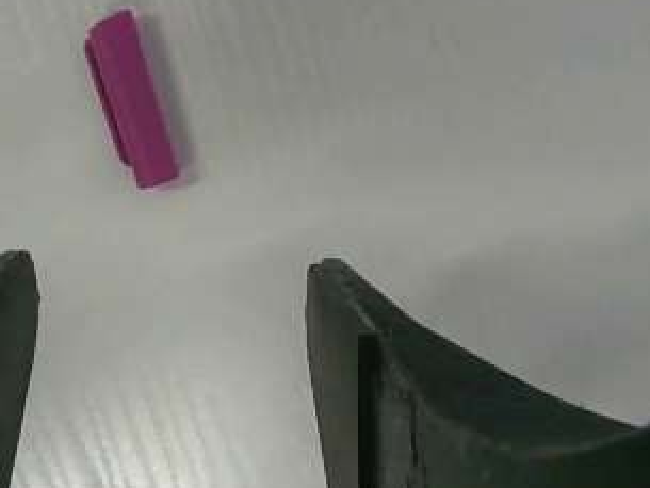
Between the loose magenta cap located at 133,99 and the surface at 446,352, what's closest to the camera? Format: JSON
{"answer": "surface at 446,352"}

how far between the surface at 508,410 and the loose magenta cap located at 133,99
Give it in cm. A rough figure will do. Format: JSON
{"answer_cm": 14}

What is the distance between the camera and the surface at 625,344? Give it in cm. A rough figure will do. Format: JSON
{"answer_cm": 22}

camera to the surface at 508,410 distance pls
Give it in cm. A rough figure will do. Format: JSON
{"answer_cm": 8}

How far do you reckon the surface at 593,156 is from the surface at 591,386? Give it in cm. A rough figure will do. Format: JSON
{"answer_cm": 6}

